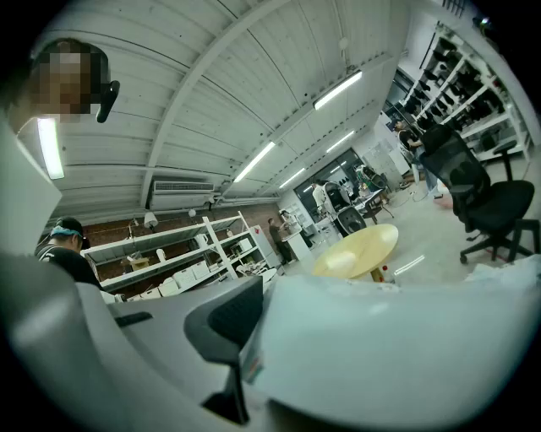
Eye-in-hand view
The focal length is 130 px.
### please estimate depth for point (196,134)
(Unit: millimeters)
1602 millimeters

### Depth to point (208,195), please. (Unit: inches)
107.9 inches

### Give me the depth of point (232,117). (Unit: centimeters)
168.4 centimeters

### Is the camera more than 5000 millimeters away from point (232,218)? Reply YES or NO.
NO

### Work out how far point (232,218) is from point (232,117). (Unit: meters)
2.035 meters

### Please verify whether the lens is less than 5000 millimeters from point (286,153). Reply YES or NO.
YES

